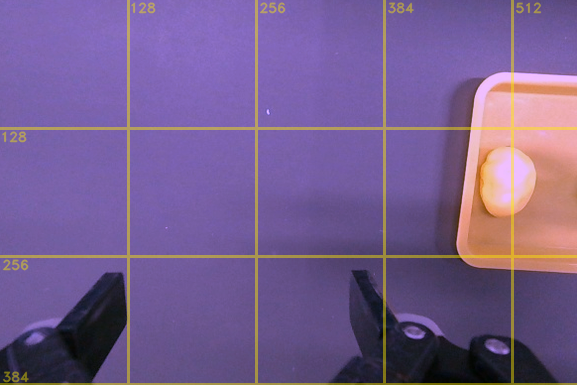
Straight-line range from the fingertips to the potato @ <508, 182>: 44.4 cm.
